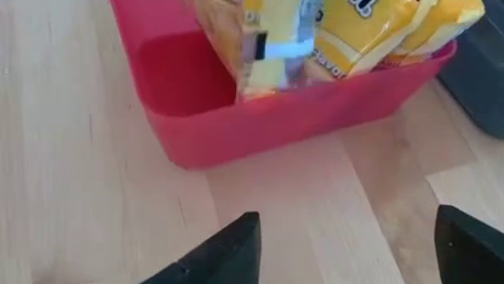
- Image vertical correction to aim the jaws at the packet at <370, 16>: up
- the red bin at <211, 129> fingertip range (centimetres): 10.6
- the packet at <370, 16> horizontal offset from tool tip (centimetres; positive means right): 2.2
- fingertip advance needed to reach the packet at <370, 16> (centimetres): 10.5
